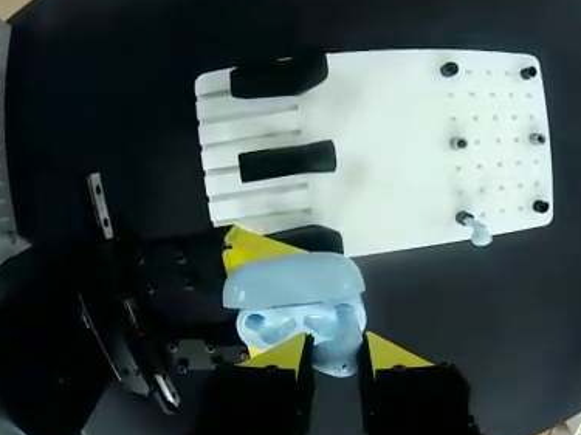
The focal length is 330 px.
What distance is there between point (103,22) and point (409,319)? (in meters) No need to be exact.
That's roughly 0.40 m.
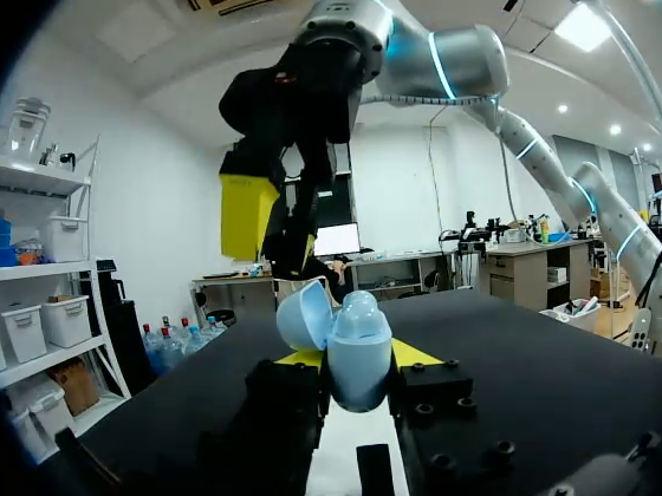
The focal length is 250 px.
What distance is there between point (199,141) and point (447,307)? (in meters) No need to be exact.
That's roughly 3.27 m.
